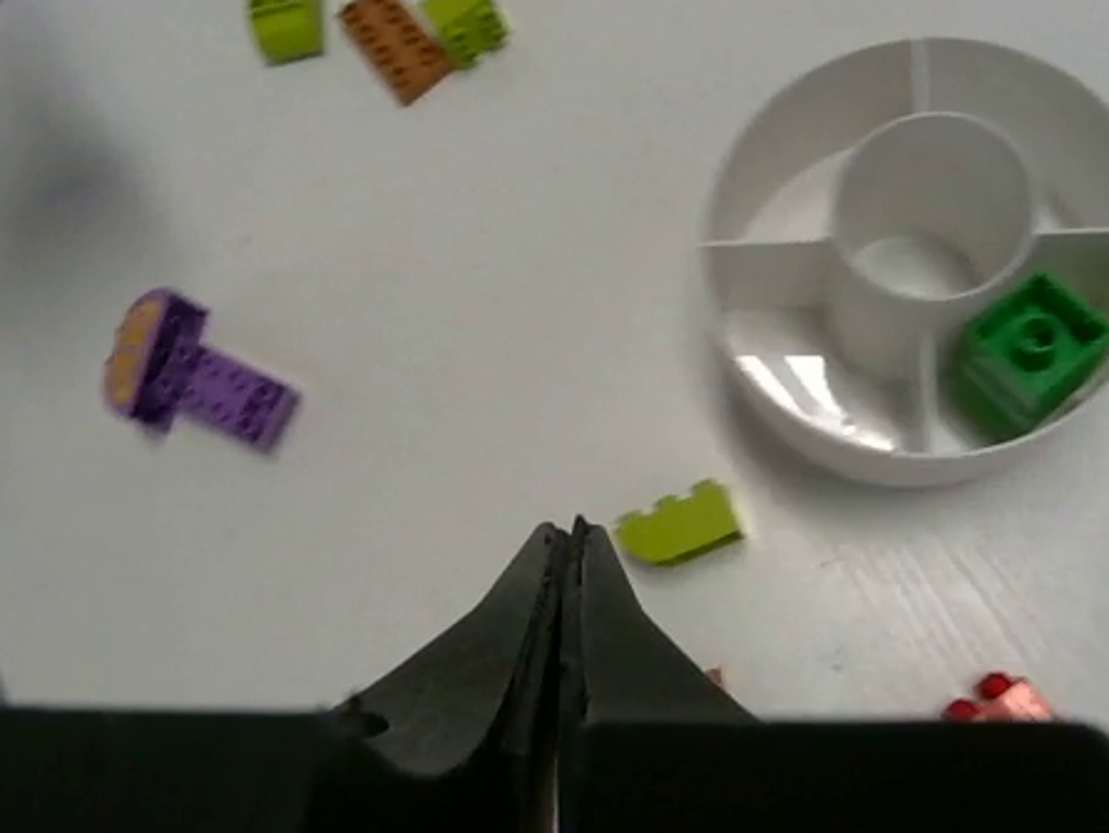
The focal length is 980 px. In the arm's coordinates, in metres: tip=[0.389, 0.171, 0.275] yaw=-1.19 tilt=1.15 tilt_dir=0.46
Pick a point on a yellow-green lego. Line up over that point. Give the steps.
Yellow-green lego: pixel (687, 525)
Spot straight below the gripper: (708, 638)
Offset right in the picture ≈ -0.005 m
Offset up in the picture ≈ 0.042 m
Picture right, in the arm's axes = (cos(yaw), sin(yaw)) = (cos(-1.19), sin(-1.19)) = (0.372, -0.928)
Picture up, in the arm's axes = (-sin(yaw), cos(yaw)) = (0.928, 0.372)
Move = offset right × picture right + offset up × picture up = -0.005 × (0.372, -0.928) + 0.042 × (0.928, 0.372) = (0.037, 0.020) m
New position = tip + move = (0.389, 0.171) + (0.037, 0.020) = (0.426, 0.191) m
Distance to move = √(0.037² + 0.020²) = 0.042 m
Lined up already (within 0.02 m)? 0.042 ≥ 0.02, so no
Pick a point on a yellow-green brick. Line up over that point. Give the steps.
Yellow-green brick: pixel (466, 21)
Spot straight below the gripper: (708, 638)
Offset right in the picture ≈ -0.104 m
Offset up in the picture ≈ 0.280 m
Picture right, in the arm's axes = (cos(yaw), sin(yaw)) = (cos(-1.19), sin(-1.19)) = (0.372, -0.928)
Picture up, in the arm's axes = (-sin(yaw), cos(yaw)) = (0.928, 0.372)
Move = offset right × picture right + offset up × picture up = -0.104 × (0.372, -0.928) + 0.280 × (0.928, 0.372) = (0.221, 0.201) m
New position = tip + move = (0.389, 0.171) + (0.221, 0.201) = (0.610, 0.372) m
Distance to move = √(0.221² + 0.201²) = 0.299 m
Lined up already (within 0.02 m)? 0.299 ≥ 0.02, so no
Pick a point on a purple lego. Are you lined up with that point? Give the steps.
Purple lego: pixel (160, 374)
Spot straight below the gripper: (708, 638)
Offset right in the picture ≈ -0.250 m
Offset up in the picture ≈ 0.120 m
Picture right, in the arm's axes = (cos(yaw), sin(yaw)) = (cos(-1.19), sin(-1.19)) = (0.372, -0.928)
Picture up, in the arm's axes = (-sin(yaw), cos(yaw)) = (0.928, 0.372)
Move = offset right × picture right + offset up × picture up = -0.250 × (0.372, -0.928) + 0.120 × (0.928, 0.372) = (0.018, 0.277) m
New position = tip + move = (0.389, 0.171) + (0.018, 0.277) = (0.407, 0.448) m
Distance to move = √(0.018² + 0.277²) = 0.278 m
Lined up (within 0.02 m)? 0.278 ≥ 0.02, so no
